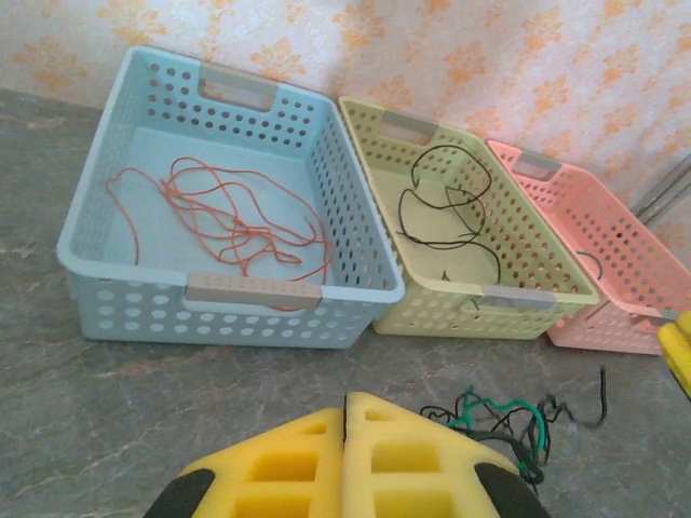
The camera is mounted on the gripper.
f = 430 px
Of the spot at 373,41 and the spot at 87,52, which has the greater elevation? The spot at 373,41.
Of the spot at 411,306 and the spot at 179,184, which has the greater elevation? The spot at 411,306.
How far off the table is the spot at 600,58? About 21.7 cm.
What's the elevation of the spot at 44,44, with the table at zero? About 5.3 cm.
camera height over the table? About 27.2 cm.
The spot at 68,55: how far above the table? About 4.8 cm.
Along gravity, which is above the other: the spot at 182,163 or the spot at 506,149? The spot at 506,149.
